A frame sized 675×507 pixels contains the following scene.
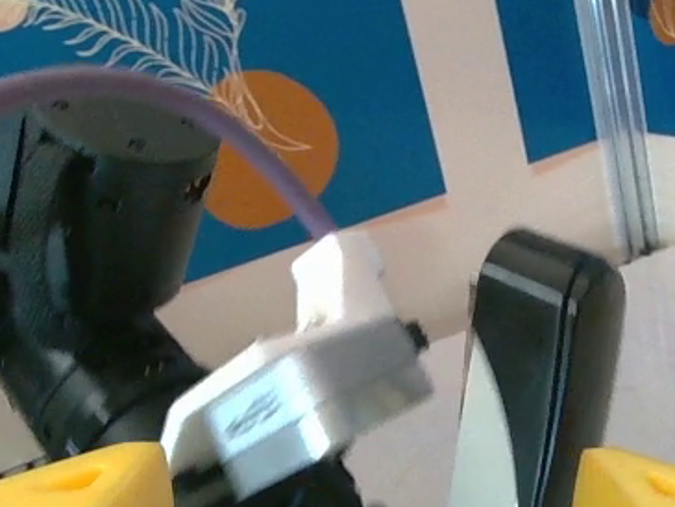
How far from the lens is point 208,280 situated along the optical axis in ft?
2.517

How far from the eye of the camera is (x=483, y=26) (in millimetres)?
790

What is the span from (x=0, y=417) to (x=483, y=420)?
69.8 centimetres

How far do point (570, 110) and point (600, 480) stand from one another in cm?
82.6

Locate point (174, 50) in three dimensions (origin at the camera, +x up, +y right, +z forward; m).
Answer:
(0.197, -0.158, 0.703)

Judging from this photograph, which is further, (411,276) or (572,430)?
(411,276)

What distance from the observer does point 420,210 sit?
32.32 inches

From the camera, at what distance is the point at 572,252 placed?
0.499ft

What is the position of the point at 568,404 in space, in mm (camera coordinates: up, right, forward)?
(-31, 48, 149)

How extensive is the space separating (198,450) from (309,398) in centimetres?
4.8

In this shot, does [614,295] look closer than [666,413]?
Yes

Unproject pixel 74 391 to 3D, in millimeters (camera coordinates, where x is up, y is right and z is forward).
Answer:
(-43, -82, 231)

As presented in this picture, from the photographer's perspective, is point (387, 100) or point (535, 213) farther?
point (535, 213)

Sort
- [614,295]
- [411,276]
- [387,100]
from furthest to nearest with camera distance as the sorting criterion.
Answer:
[411,276] > [387,100] > [614,295]

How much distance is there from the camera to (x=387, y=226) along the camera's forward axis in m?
0.813

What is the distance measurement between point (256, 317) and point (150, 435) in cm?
57.5

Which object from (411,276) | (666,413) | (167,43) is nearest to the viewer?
(666,413)

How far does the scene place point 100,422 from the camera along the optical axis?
8.77 inches

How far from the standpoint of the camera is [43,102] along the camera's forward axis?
209mm

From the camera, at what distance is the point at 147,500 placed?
8.7 cm

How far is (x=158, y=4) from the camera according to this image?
0.688 meters

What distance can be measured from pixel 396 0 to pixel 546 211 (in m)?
0.311

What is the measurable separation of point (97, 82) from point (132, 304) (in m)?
0.069
